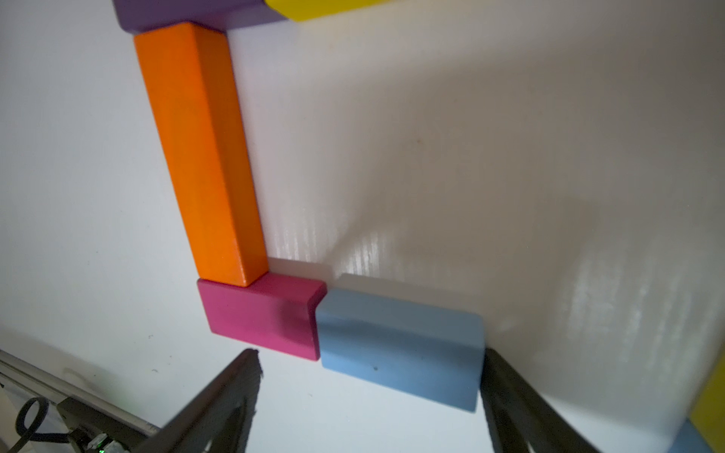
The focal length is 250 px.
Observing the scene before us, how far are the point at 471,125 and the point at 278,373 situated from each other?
14.3 centimetres

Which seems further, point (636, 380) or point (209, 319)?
point (209, 319)

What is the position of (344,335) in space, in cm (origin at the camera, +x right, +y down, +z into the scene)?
(-0.8, 3.9, 9.5)

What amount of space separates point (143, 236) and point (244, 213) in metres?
0.08

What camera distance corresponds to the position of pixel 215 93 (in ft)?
0.29

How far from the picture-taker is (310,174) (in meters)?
0.10

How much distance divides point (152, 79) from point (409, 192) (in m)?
0.10

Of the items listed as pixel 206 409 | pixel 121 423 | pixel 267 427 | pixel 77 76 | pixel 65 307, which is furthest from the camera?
pixel 121 423

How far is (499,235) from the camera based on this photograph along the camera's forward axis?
8.1 centimetres

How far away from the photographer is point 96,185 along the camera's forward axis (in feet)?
0.45

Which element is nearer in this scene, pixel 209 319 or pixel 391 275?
pixel 391 275

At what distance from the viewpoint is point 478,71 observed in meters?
0.07

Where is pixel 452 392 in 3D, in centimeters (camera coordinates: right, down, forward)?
(3.1, 5.5, 8.9)

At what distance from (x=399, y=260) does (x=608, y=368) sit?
74mm

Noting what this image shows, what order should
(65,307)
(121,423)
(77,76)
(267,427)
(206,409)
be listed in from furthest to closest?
(121,423), (65,307), (267,427), (77,76), (206,409)

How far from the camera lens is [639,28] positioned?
0.06 metres

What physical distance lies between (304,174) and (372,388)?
96 millimetres

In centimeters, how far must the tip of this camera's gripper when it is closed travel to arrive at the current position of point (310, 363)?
4.5

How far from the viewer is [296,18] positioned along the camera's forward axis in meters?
0.07

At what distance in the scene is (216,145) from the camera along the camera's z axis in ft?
0.30

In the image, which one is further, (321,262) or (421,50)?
(321,262)

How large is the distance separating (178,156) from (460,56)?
0.10 m

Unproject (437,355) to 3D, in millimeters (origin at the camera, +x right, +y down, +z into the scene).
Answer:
(25, 42, 87)

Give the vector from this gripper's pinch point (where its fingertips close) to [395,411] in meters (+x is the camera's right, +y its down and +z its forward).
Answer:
(0.013, 0.031, 0.023)

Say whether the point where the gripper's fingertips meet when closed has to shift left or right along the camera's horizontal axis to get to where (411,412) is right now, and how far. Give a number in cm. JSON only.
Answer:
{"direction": "right", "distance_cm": 2.0}

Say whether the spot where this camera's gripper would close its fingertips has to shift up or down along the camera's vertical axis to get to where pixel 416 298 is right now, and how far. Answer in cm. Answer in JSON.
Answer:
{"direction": "up", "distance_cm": 2.4}

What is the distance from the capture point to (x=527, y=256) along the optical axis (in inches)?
3.17
